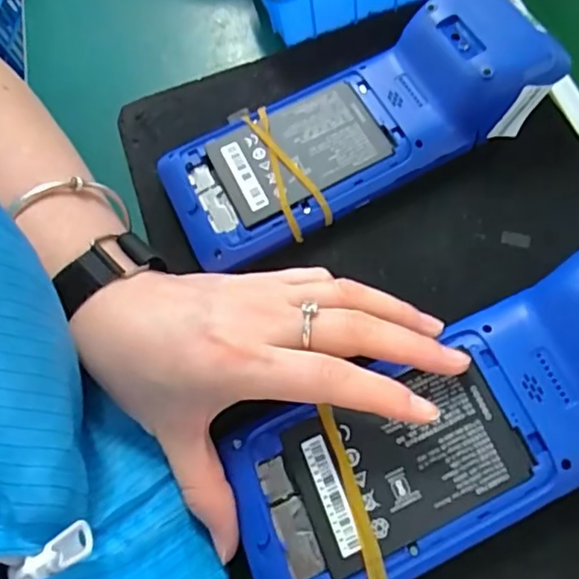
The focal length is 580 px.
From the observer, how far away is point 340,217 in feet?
1.016

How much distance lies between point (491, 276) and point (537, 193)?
57 mm

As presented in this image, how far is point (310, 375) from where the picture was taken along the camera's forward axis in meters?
0.237

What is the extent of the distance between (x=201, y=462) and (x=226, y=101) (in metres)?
0.206

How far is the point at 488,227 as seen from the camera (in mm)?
302

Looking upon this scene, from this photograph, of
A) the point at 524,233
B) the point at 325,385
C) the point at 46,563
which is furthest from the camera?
the point at 524,233

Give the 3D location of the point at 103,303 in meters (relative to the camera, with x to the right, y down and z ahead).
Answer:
(-0.078, 0.003, 0.264)

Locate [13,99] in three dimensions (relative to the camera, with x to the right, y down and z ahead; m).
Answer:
(-0.144, -0.102, 0.311)

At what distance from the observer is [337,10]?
0.348m

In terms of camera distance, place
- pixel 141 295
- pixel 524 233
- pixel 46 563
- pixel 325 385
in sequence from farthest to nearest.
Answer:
pixel 524 233
pixel 141 295
pixel 325 385
pixel 46 563

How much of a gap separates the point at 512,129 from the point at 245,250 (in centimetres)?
16.7

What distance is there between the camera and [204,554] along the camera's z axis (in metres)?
0.261

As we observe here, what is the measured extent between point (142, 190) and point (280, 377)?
160mm

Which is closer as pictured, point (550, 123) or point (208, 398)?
point (208, 398)

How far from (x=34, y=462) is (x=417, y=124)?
9.06 inches

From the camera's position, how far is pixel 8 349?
0.208 m

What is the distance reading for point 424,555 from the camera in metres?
0.246

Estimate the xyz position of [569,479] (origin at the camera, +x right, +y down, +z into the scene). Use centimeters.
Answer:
(11.7, 7.7, 24.6)

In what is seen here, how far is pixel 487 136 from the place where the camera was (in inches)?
12.13

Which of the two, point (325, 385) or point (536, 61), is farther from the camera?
point (536, 61)

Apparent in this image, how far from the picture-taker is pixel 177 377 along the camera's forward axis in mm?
247

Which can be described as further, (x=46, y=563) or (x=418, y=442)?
(x=418, y=442)
